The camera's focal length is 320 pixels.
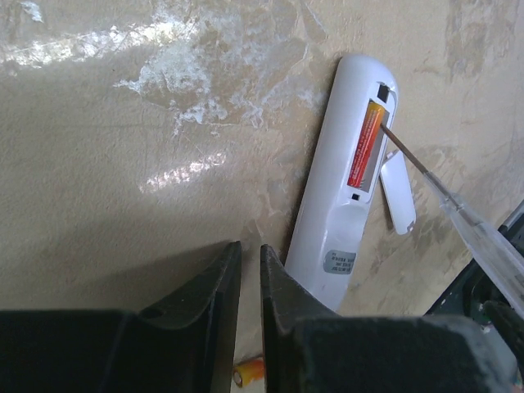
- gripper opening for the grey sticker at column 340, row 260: 0.5 inches.
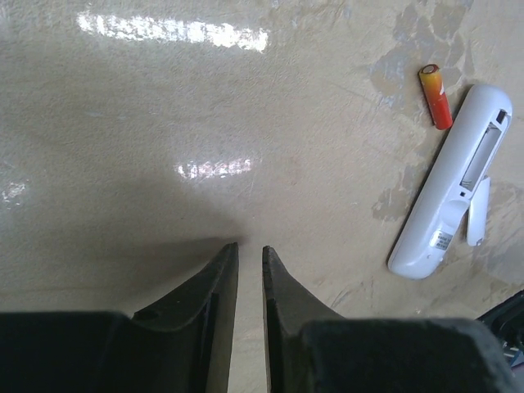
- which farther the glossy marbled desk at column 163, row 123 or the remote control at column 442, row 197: The remote control.
